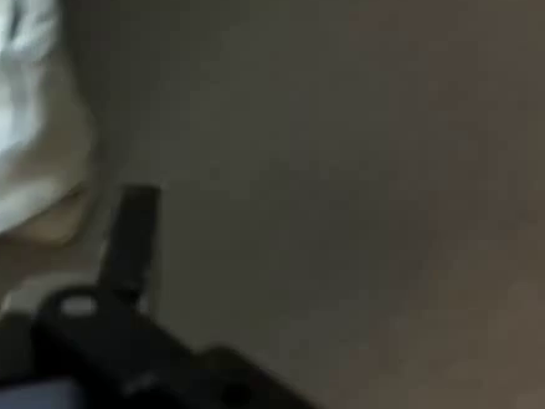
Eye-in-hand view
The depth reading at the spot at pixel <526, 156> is 28.7 cm.
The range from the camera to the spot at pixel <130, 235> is 13.6 cm.
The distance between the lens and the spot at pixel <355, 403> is 25.4 cm.
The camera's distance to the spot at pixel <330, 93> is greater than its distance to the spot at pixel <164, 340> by 21.2 cm.
